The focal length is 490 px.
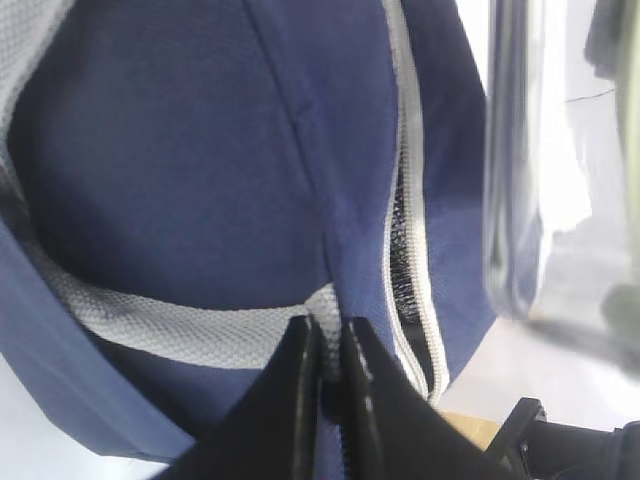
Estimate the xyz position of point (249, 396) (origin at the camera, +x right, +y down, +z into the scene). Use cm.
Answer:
(-1.2, 2.9, 8.2)

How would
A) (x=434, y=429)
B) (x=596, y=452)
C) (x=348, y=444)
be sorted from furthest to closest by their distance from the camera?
(x=596, y=452) → (x=348, y=444) → (x=434, y=429)

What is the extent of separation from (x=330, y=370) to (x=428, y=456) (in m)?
0.046

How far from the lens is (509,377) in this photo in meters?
1.099

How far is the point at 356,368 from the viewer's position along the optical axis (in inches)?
3.60

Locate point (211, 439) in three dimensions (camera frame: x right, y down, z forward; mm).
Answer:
(-15, 31, 70)

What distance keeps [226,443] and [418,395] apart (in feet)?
0.108

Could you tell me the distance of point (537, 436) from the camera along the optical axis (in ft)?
1.984

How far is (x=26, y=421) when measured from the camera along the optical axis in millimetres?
246

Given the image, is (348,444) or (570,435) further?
(570,435)

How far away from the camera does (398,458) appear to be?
0.213 ft

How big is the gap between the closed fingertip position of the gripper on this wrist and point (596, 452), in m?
0.596

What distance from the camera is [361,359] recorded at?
0.309ft

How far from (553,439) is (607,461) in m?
0.059

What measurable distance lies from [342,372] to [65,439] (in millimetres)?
222

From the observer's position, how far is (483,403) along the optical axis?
1.215 meters

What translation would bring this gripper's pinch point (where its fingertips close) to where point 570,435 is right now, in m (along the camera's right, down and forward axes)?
(0.296, 0.221, 0.470)

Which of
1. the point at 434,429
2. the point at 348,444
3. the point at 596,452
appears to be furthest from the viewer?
the point at 596,452

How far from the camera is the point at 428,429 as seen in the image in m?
0.073

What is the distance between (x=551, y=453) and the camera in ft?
1.941

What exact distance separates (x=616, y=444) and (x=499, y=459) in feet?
0.427

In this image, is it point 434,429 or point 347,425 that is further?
point 347,425

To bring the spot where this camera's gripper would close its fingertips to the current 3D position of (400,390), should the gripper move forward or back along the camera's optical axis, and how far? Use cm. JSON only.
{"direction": "back", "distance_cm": 3.6}

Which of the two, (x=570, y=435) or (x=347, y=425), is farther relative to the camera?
(x=570, y=435)

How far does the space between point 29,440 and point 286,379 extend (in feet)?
0.741

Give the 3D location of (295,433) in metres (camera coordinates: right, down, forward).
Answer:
(-0.004, 0.031, 0.072)
